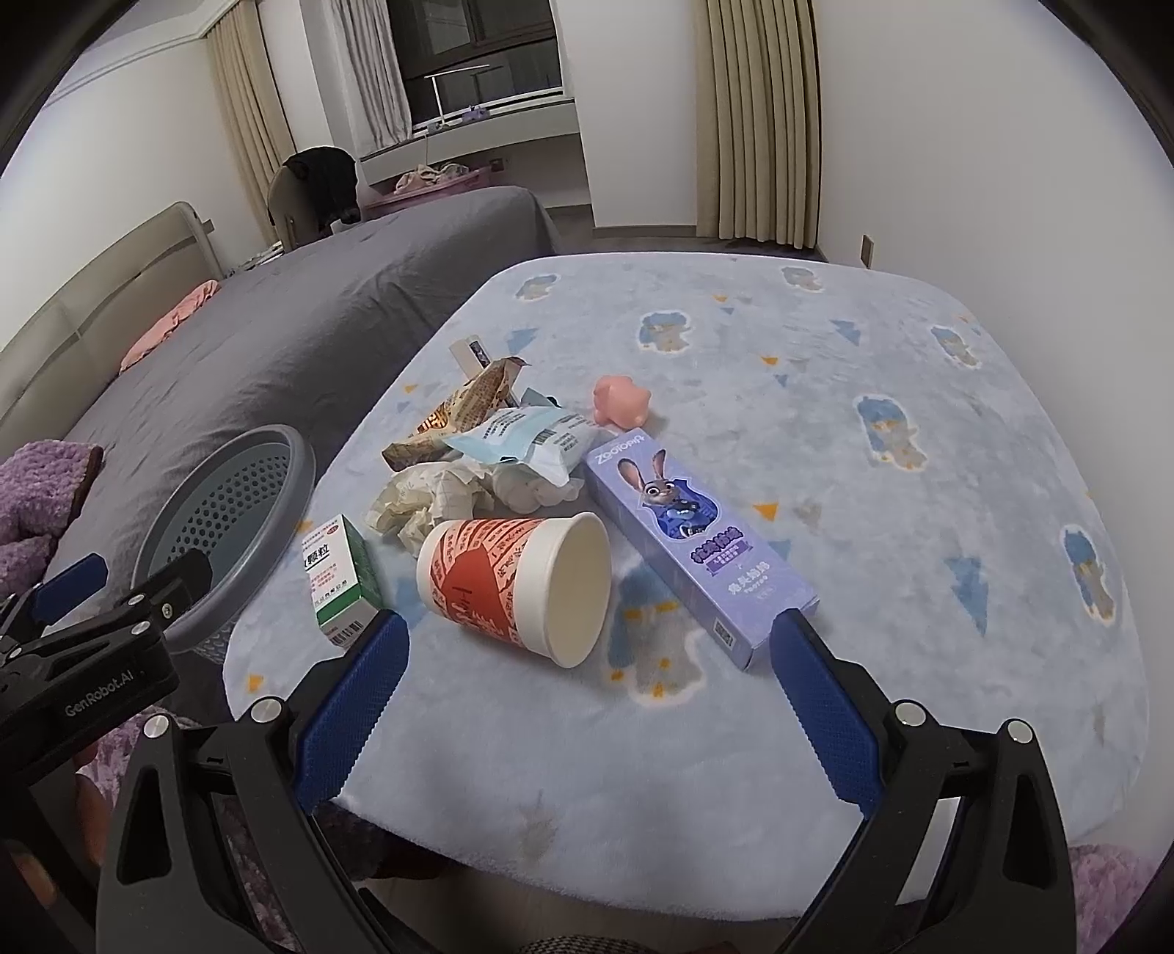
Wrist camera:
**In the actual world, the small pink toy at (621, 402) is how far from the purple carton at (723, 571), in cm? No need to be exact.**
It's about 15 cm.

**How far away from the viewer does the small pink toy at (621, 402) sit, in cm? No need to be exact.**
About 31 cm from the camera.

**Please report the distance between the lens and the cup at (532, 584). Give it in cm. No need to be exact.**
The cup at (532, 584) sits about 18 cm away.

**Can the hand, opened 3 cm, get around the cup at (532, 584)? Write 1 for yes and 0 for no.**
0

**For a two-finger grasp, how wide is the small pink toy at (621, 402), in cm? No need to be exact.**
4 cm wide.

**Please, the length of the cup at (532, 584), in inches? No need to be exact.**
My estimate is 4 in.

